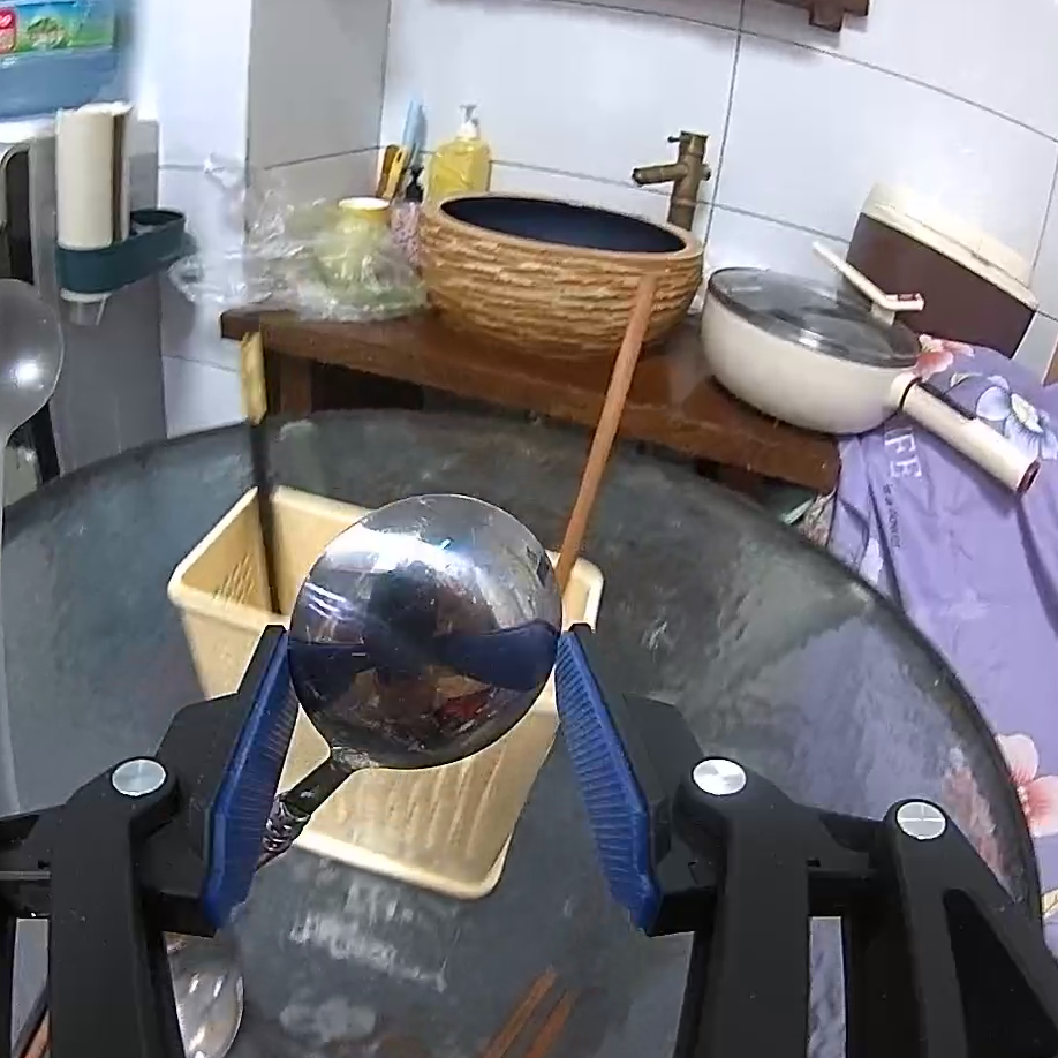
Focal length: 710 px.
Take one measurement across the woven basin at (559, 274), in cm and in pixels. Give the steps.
True span ≈ 34.2 cm
Opposite edges: (418, 250), (686, 308)
Apparent span = √((686 − 418)² + (308 − 250)²) = 274 px
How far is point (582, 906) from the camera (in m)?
0.283
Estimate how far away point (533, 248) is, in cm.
75.7
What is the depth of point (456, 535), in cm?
12.1
